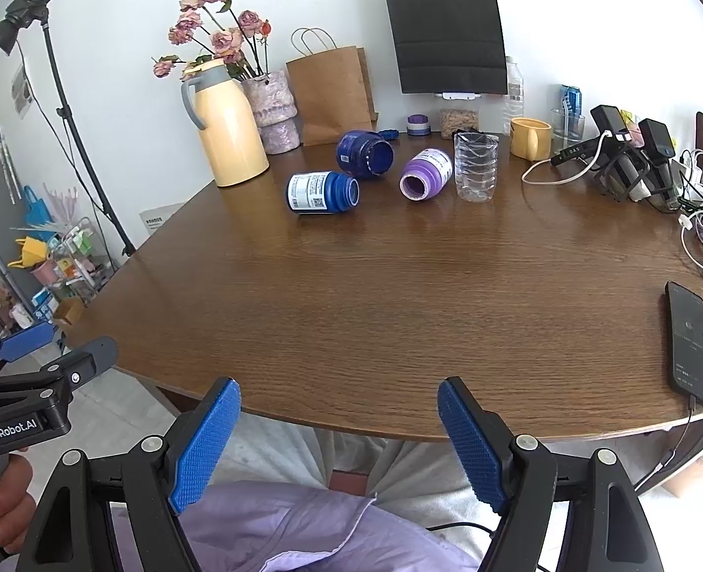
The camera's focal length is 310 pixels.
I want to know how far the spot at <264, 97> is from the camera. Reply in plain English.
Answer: Depth: 0.684 m.
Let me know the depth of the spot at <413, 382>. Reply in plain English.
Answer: 0.233 m or so.
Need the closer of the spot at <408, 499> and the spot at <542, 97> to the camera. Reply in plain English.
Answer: Should be the spot at <408, 499>.
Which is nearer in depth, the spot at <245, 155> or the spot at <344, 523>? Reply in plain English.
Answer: The spot at <344, 523> sits closer.
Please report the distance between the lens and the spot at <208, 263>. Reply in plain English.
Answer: About 0.421 m from the camera.
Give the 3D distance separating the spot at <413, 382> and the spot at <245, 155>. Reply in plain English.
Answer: roughly 0.625 m
